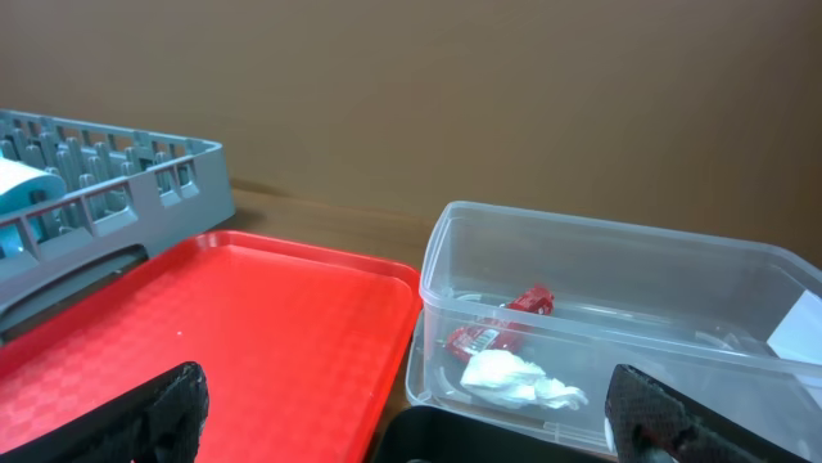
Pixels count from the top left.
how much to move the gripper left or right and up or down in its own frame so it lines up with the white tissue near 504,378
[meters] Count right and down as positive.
[0.07, 0.15]
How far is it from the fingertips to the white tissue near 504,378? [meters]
0.22
